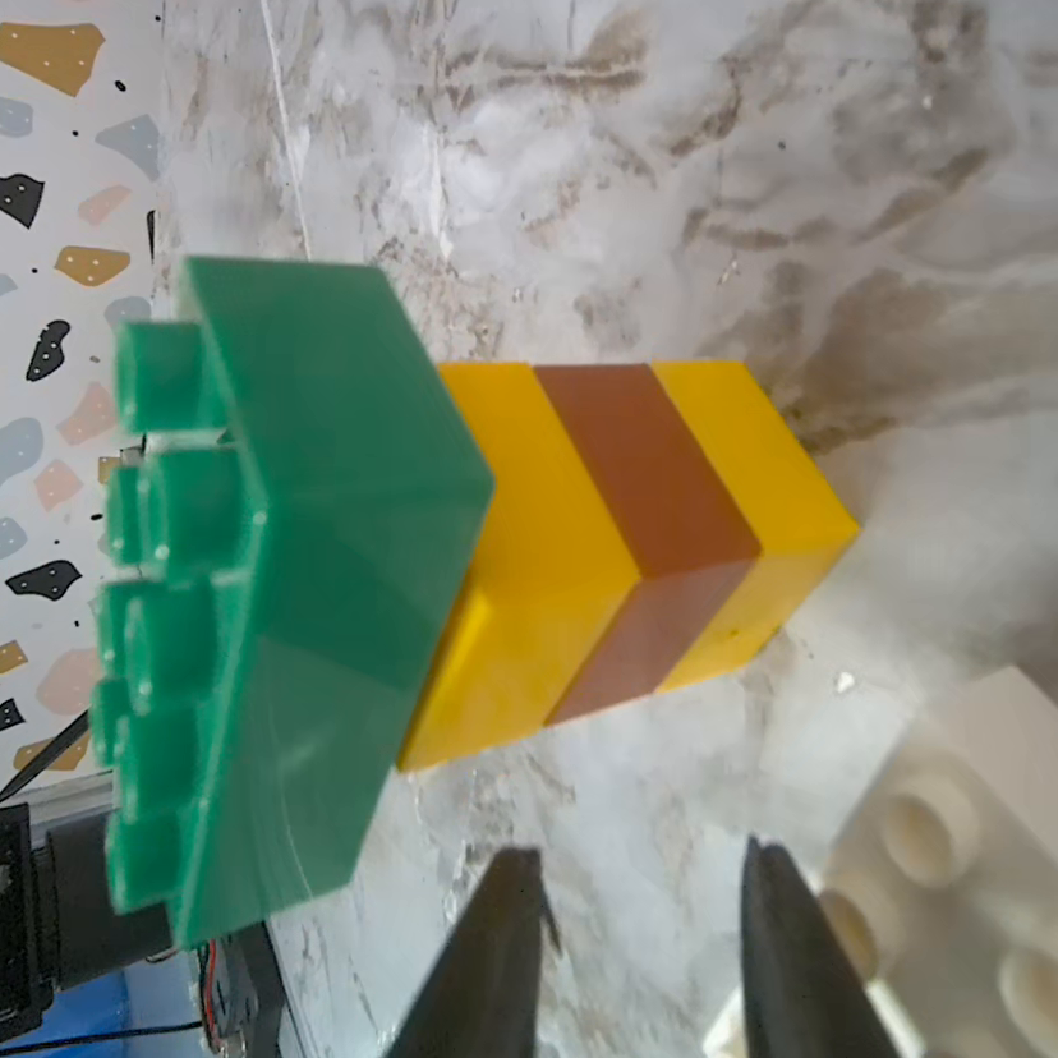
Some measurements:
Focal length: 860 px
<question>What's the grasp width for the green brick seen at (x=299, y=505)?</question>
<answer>0.029 meters</answer>
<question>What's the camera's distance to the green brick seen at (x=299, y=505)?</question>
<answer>0.062 meters</answer>
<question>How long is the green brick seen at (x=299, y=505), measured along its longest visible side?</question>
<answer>0.062 meters</answer>
